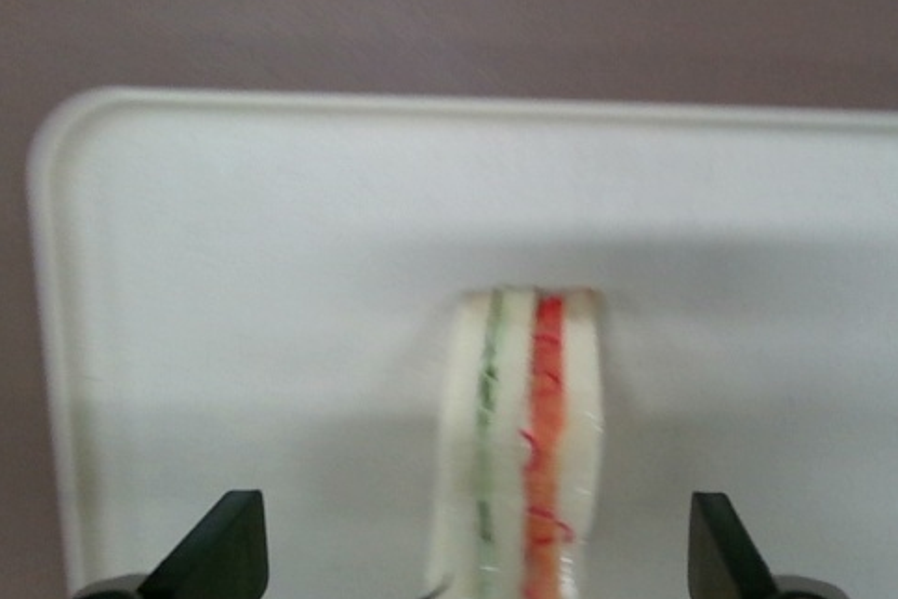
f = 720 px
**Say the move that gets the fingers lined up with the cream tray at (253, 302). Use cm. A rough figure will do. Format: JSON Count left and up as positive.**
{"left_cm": 9, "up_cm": 2}

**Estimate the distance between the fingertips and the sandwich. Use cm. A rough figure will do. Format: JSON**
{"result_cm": 6}

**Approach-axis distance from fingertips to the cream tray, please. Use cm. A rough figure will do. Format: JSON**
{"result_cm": 11}

